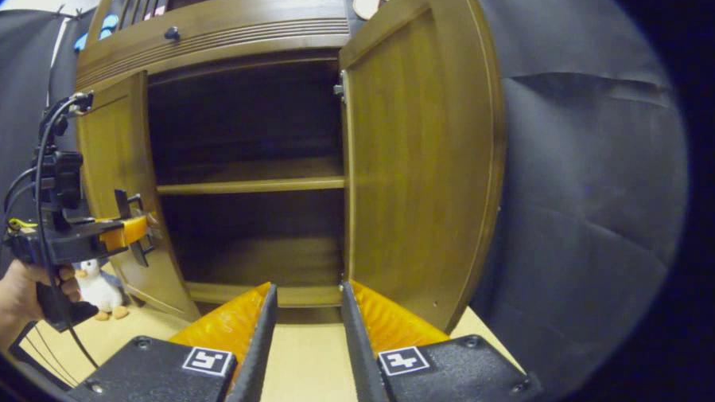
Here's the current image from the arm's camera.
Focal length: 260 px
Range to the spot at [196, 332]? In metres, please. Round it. 0.08 metres
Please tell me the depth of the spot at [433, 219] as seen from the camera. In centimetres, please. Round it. 17 centimetres
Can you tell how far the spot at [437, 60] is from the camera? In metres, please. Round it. 0.13 metres
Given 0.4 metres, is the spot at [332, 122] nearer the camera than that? No
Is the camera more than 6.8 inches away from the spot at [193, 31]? Yes
